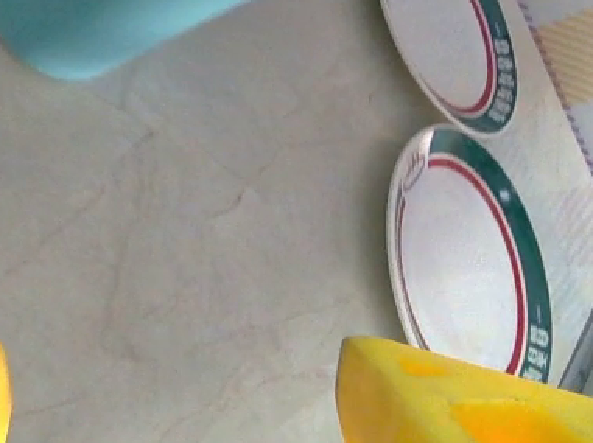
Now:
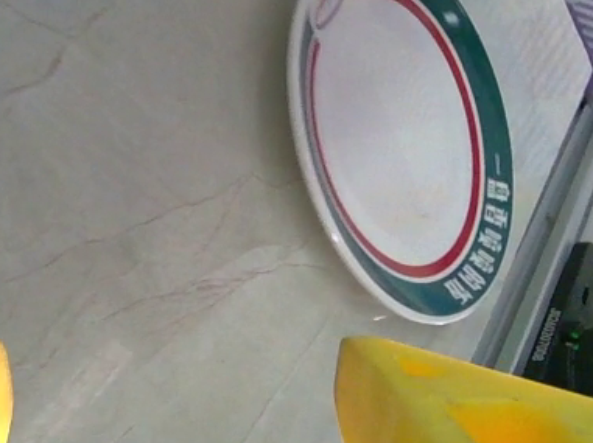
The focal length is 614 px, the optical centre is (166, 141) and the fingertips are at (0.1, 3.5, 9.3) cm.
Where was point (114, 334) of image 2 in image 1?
[263, 397]
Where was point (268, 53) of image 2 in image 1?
[368, 207]
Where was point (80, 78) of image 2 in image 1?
[252, 211]
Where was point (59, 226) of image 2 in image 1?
[236, 312]
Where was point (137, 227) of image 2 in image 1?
[281, 322]
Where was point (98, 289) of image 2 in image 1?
[255, 362]
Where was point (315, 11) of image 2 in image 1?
[404, 177]
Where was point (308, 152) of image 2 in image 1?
[399, 283]
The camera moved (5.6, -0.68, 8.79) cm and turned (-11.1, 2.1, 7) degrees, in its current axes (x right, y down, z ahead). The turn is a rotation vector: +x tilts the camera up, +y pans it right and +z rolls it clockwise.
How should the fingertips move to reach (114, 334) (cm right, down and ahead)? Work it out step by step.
Same point in image 1: (263, 397)
Lens distortion: small
With the camera's turn undone = (263, 397) rotated by (11.1, -2.1, -7) degrees = (257, 254)
Parallax in x = 257 - 114 = 143 px
Pixels from centre = 257 - 166 = 91 px
Depth = (focal length * move right - pixels from centre * move ahead) / parallax = (614 * 5.6 - 91 * 8.79) / 143 = (3438.4 - 799.89) / 143 = 2638.51 / 143 = 18.5 cm
Right of the camera = (x - centre x) * depth / focal length = (114 - 166) * 18.5 / 614 = -1.6 cm
Down from the camera = (y - centre y) * depth / focal length = (334 - 141) * 18.5 / 614 = 5.8 cm
Offset = (right, down, depth) - fingertips = (-1.6, 5.8, 18.5) - (0.1, 3.5, 9.3) = (-1.7, 2.3, 9.2) cm
Between the fingers? no
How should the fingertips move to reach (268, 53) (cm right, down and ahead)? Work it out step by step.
Same point in image 1: (368, 207)
Lens distortion: small
With the camera's turn undone = (368, 207) rotated by (11.1, -2.1, -7) degrees = (343, 64)
Parallax in x = 343 - 268 = 75 px
Pixels from centre = 343 - 166 = 177 px
Depth = (focal length * move right - pixels from centre * move ahead) / parallax = (614 * 5.6 - 177 * 8.79) / 75 = (3438.4 - 1555.83) / 75 = 1882.57 / 75 = 25.1 cm
Right of the camera = (x - centre x) * depth / focal length = (268 - 166) * 25.1 / 614 = 4.2 cm
Down from the camera = (y - centre y) * depth / focal length = (53 - 141) * 25.1 / 614 = -3.6 cm
Offset = (right, down, depth) - fingertips = (4.2, -3.6, 25.1) - (0.1, 3.5, 9.3) = (4.1, -7.1, 15.8) cm
Between the fingers? no
